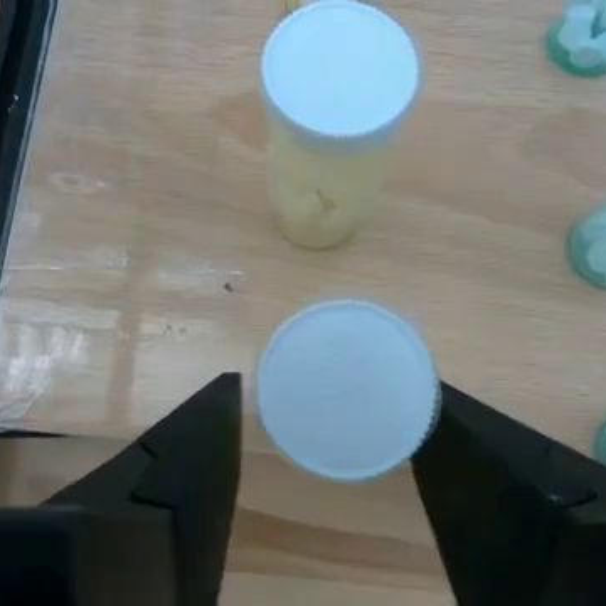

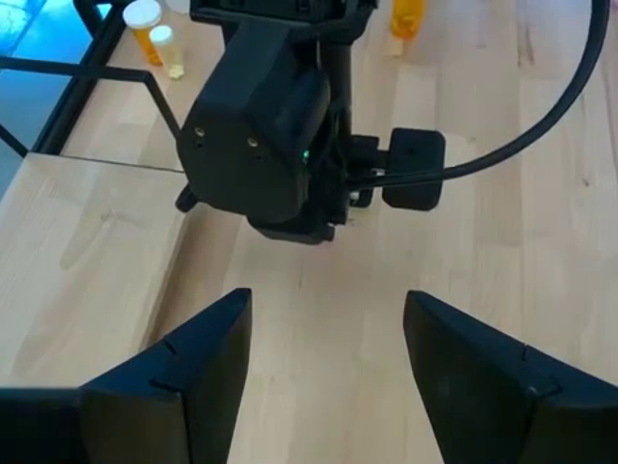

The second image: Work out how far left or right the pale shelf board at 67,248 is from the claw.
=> 22.3 centimetres left.
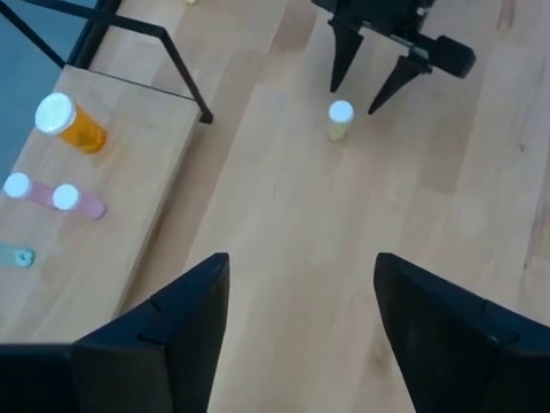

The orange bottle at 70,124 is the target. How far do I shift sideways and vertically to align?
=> 21.7 centimetres left; 0.8 centimetres up.
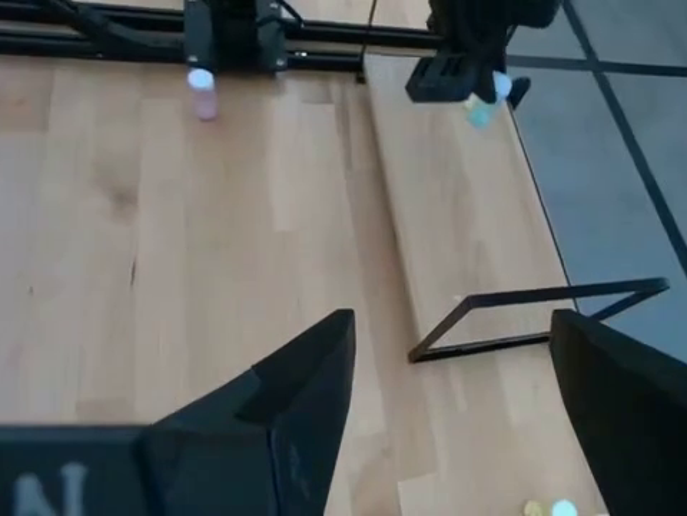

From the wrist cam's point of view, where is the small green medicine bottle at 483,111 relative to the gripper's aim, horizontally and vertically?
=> 7.5 centimetres right; 2.4 centimetres up.
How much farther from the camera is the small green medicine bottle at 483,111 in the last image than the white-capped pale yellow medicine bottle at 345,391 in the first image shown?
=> 42.8 centimetres.
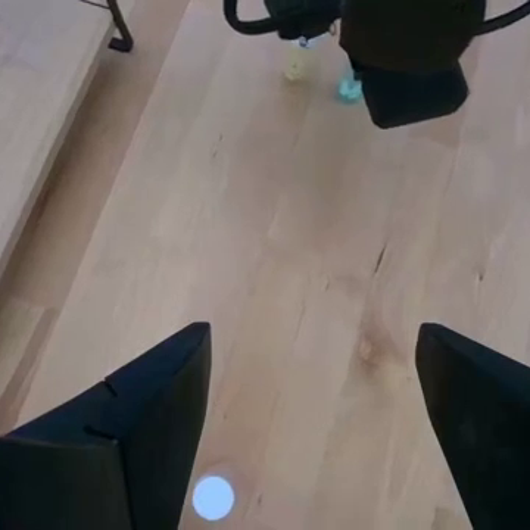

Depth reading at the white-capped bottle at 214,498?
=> 30.4 centimetres.
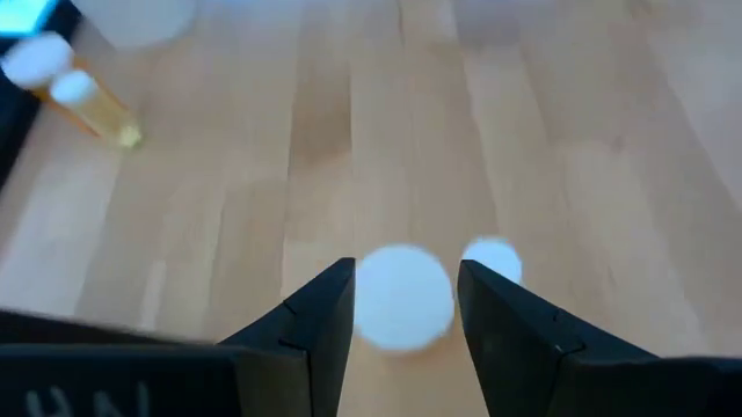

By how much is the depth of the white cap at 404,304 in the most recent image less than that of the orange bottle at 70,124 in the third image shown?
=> 23.1 centimetres.
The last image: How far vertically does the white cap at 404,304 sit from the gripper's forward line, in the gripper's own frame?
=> 3.3 centimetres down.
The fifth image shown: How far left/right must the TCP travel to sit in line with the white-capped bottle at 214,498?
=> 4.6 centimetres left.
